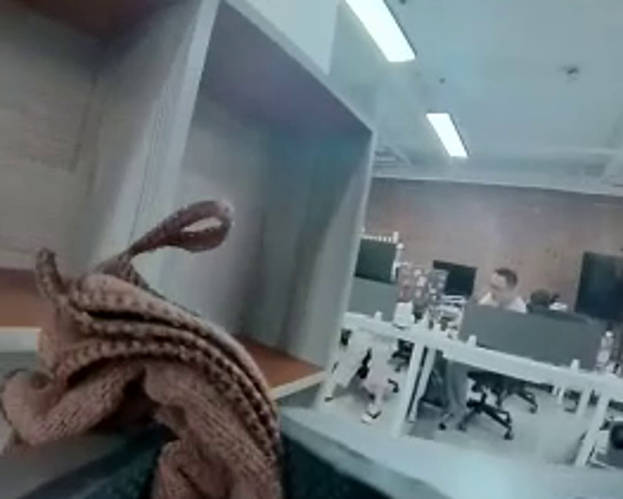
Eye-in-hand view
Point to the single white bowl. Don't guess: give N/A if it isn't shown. N/A
